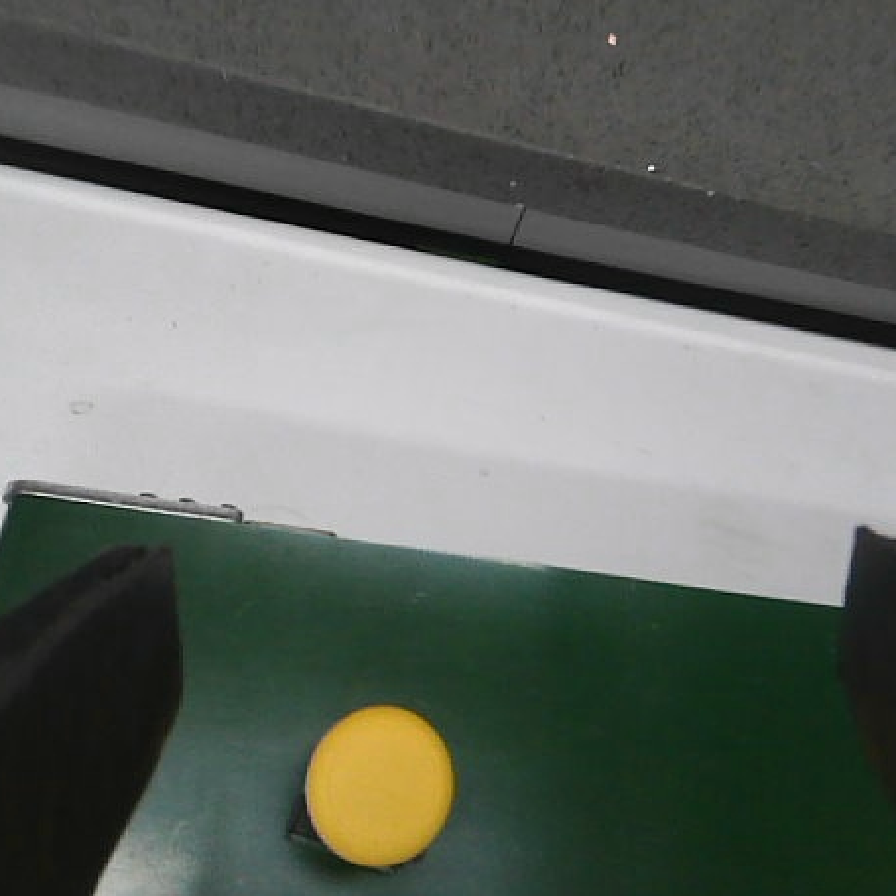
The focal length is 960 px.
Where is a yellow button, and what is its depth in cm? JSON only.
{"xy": [381, 784], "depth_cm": 25.5}
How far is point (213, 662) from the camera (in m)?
0.321
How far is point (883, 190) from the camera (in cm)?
46.4
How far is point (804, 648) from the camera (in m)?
0.371
